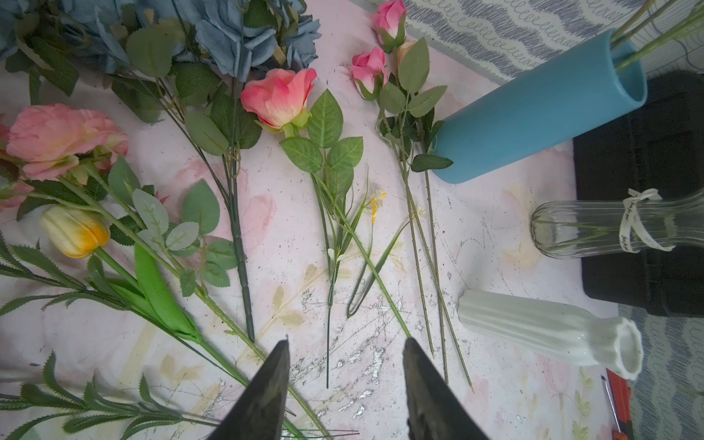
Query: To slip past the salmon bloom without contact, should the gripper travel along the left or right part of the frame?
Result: right
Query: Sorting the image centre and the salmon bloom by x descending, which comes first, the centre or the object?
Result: the centre
